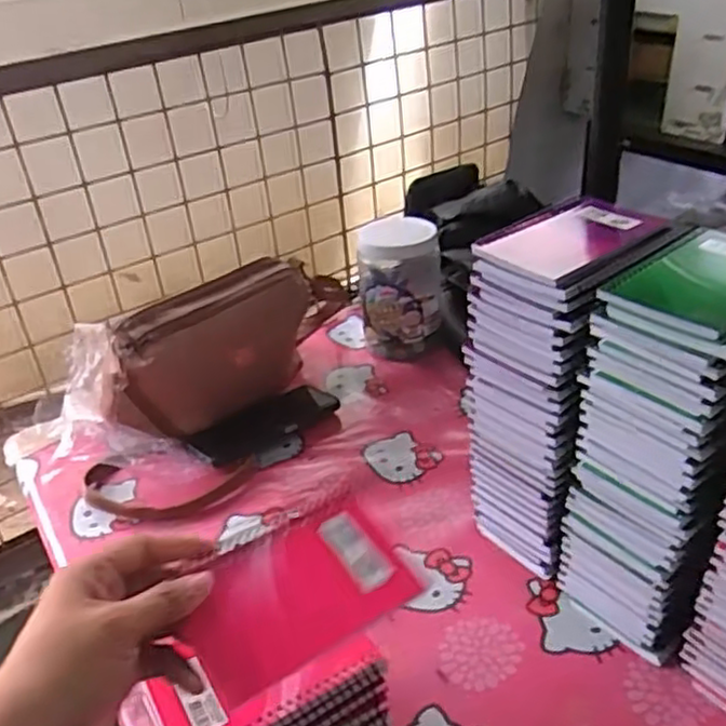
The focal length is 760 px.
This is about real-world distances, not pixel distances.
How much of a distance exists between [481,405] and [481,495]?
0.329ft

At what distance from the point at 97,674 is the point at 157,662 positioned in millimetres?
55

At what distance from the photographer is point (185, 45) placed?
32.79 inches

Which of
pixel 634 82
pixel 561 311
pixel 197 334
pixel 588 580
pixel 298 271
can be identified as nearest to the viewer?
pixel 561 311

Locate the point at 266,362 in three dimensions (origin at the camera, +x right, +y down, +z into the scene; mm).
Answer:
(-106, -1, 833)

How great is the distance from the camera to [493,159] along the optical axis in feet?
3.841

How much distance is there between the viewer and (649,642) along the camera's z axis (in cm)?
57.2

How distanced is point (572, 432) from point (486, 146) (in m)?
0.714

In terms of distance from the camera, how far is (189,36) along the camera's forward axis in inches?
32.46

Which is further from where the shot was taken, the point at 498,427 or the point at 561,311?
the point at 498,427

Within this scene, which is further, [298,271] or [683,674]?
[298,271]

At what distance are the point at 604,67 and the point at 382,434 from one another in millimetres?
488

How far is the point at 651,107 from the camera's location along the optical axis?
3.571 feet

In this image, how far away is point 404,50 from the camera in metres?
1.017

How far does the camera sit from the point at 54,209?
2.715 feet

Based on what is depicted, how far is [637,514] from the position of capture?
524 millimetres

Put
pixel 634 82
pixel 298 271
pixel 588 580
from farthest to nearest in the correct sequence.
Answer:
pixel 634 82 > pixel 298 271 > pixel 588 580

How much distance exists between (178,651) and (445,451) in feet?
1.432

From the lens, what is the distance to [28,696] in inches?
13.58

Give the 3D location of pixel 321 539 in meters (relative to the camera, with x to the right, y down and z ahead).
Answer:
(-0.025, 0.106, 0.454)

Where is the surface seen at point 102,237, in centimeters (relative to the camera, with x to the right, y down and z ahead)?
(-30.0, -14.5, 87.3)

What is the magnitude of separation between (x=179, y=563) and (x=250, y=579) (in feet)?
0.135

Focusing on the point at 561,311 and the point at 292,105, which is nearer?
the point at 561,311
